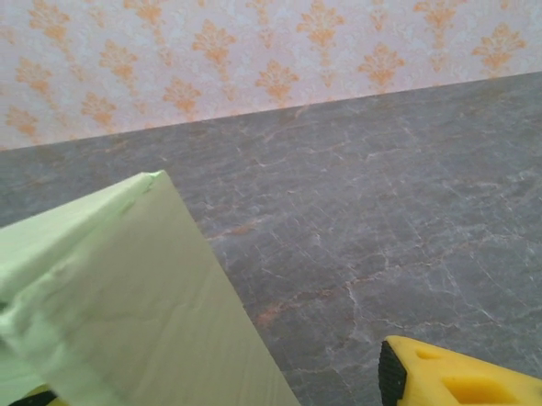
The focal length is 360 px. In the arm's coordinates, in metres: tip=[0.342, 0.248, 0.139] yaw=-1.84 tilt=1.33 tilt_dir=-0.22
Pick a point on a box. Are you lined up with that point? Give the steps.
Box: at (156, 304)
Going straight down, the gripper lands: below the image
Error right in the image ≈ -0.015 m
Error up in the image ≈ -0.012 m (measured in the arm's xy plane; from this camera angle, the point appears above the landing spot)
Image right, in the arm's axes = (cos(yaw), sin(yaw)) = (cos(-1.84), sin(-1.84)) = (-0.266, -0.964)
Image up, in the arm's axes = (-sin(yaw), cos(yaw)) = (0.964, -0.266)
Move = error right × image right + error up × image up = -0.015 × (-0.266, -0.964) + (-0.012) × (0.964, -0.266) = (-0.008, 0.018) m
Target = tip + move = (0.342, 0.248) + (-0.008, 0.018) = (0.334, 0.266) m
Length of the move = √((-0.008)² + 0.018²) = 0.01970 m
Lined up (within 0.02 m)? 0.01970 < 0.02, so yes
